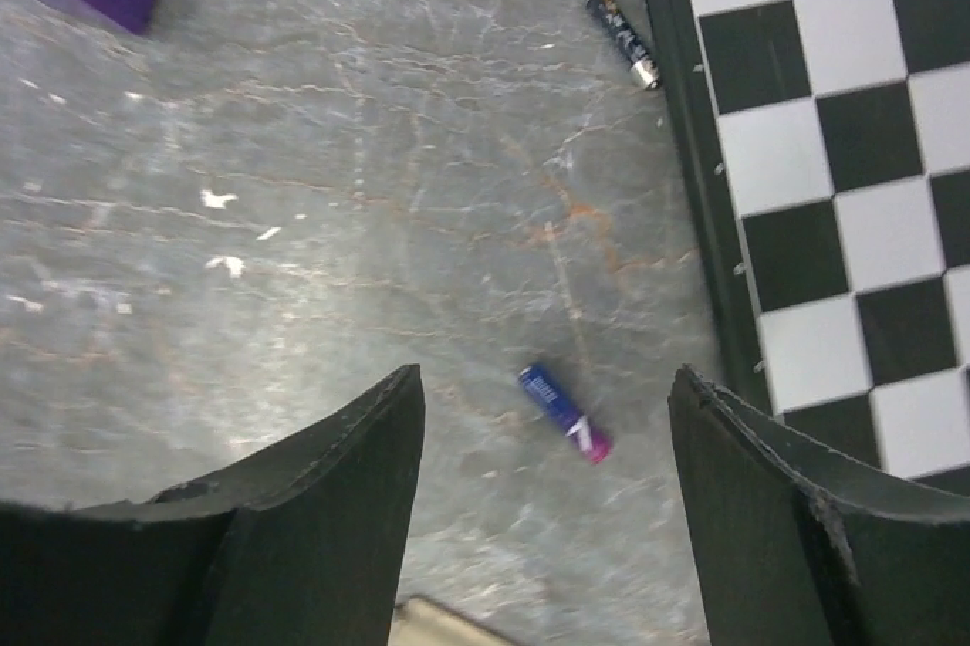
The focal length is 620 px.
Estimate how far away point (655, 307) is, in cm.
23.5
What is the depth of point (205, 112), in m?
0.221
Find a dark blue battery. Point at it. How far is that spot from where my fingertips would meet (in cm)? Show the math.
Where the fingertips would meet: at (547, 376), depth ~ 15.0 cm
Dark blue battery: at (563, 412), depth ~ 22.6 cm
Ahead = object depth - fingertip depth = 22.6 - 15.0 = 7.6 cm
Right of the fingertips ~ 0.5 cm
Down from the fingertips ~ 2.2 cm
Distance = sqrt(ahead**2 + right**2 + down**2) = sqrt(7.6**2 + 0.5**2 + 2.2**2) = 7.9 cm
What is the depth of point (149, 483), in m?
0.225
